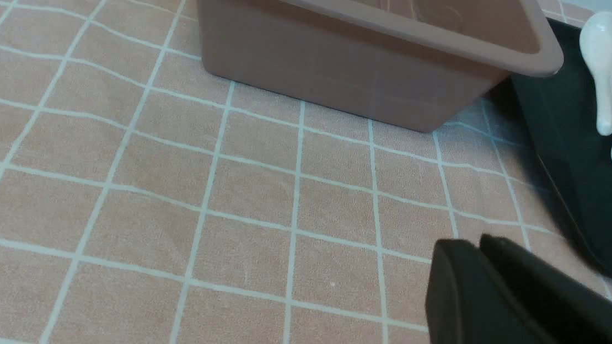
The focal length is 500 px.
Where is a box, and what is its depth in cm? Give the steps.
Position in the image: (339, 57)
Edge pixels: (200, 39), (556, 39)
Apparent span = 556 - 200 = 356 px
Actual span ≈ 20.3 cm
Depth = focal length × actual span / apparent span = 500 × 20.3 / 356 = 28.5 cm
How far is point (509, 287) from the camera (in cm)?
9.6
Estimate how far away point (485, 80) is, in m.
0.278
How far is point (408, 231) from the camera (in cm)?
27.7
